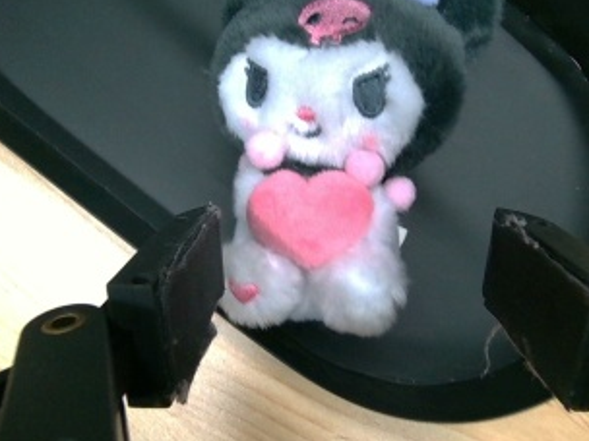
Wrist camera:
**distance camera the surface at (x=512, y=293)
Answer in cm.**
8.6 cm from the camera.

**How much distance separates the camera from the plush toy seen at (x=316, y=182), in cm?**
The depth is 10.7 cm.

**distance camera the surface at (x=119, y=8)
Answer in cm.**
Roughly 16.1 cm from the viewpoint.

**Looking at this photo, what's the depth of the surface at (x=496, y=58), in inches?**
The surface at (x=496, y=58) sits about 6.2 in away.

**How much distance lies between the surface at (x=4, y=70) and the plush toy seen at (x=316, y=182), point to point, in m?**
About 0.132 m apart.

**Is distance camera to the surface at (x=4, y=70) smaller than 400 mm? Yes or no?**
yes

